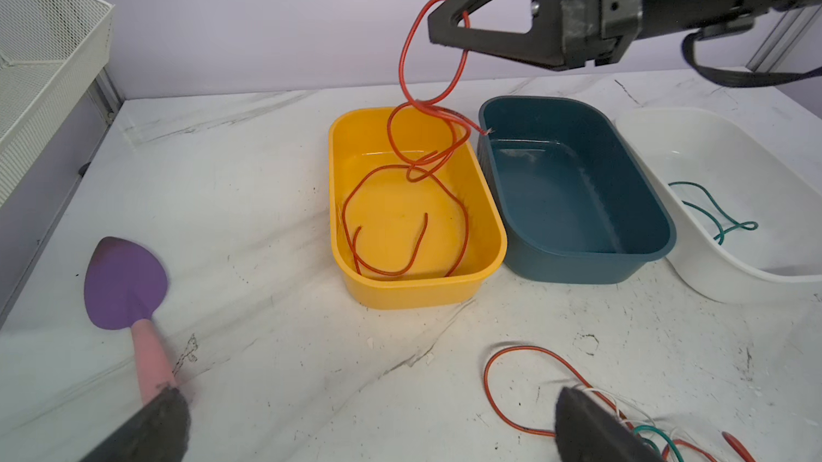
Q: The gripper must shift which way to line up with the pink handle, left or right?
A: left
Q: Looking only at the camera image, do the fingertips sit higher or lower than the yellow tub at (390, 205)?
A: lower
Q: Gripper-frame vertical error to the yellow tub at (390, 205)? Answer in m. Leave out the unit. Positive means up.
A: -0.116
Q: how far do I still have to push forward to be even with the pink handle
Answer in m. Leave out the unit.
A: 0.159
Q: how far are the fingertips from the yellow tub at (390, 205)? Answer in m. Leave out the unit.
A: 0.355
